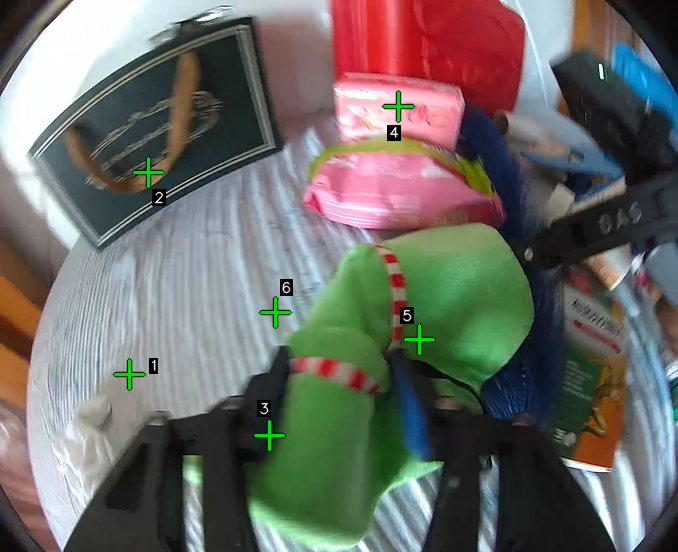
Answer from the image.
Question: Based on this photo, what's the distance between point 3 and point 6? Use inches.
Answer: 5 inches

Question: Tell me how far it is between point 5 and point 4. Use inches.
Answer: 8 inches

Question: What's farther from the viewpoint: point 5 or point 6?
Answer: point 6

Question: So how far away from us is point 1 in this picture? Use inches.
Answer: 6 inches

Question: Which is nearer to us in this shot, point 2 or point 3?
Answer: point 3

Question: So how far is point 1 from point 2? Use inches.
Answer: 8 inches

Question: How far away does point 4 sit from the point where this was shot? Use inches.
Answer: 7 inches

